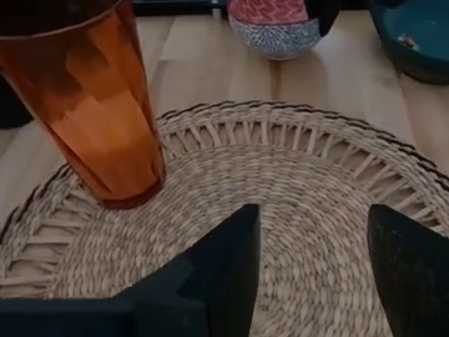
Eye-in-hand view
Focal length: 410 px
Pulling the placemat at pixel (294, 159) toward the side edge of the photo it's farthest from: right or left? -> left
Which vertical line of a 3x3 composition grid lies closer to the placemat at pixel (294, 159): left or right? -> right
